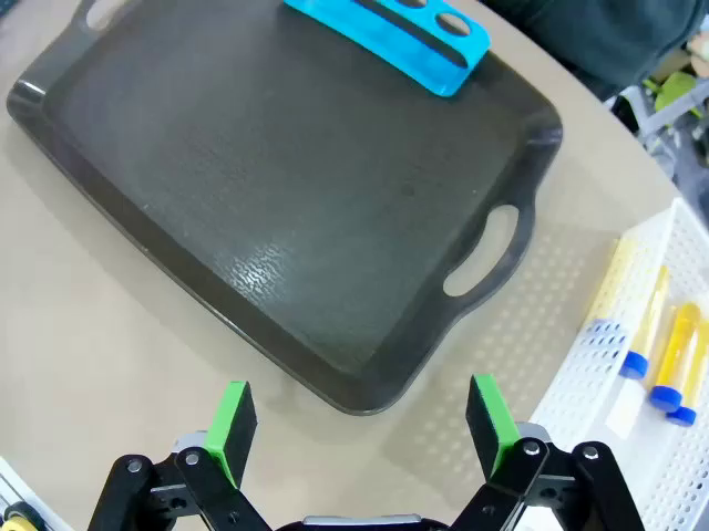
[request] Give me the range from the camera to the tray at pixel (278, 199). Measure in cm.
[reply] 26.4 cm.
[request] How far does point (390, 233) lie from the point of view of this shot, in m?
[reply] 0.273 m.
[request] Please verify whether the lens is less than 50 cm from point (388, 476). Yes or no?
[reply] Yes.
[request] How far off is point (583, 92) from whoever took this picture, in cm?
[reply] 33.3 cm.
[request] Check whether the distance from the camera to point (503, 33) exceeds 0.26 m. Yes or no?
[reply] Yes.
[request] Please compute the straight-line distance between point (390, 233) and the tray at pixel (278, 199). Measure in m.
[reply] 0.079 m.
